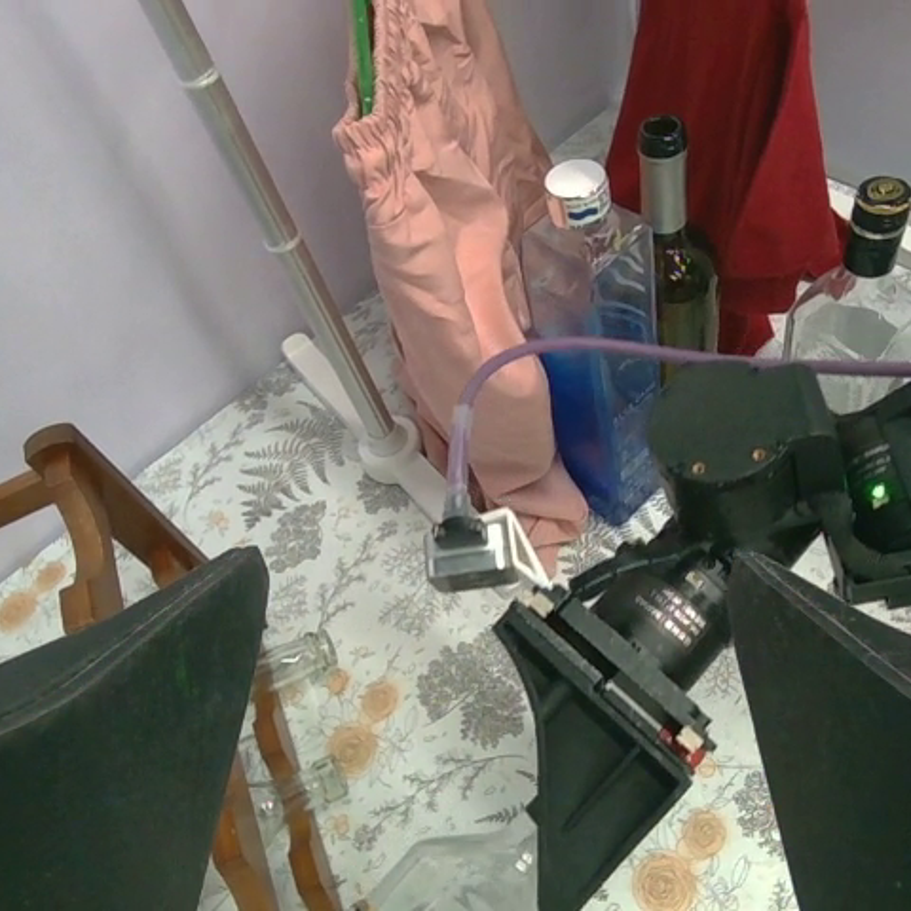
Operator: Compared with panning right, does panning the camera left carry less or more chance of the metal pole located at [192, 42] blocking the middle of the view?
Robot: more
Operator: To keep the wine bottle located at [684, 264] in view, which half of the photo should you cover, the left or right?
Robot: left
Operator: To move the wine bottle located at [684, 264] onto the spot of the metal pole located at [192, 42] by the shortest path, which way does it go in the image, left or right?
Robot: left
